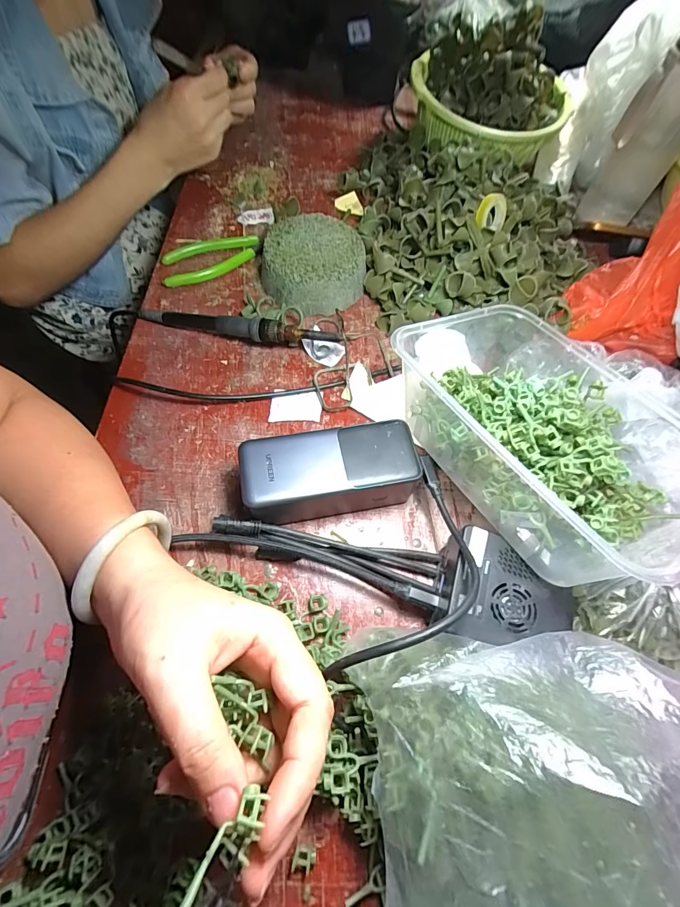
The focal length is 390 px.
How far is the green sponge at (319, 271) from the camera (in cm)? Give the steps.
Edges: (260, 264), (365, 264)
True size ~ 10.9 cm
Size in the image = 365 - 260 = 105 px
Distance = focal length * true size / size in the image = 390 * 10.9 / 105 = 40.5 cm
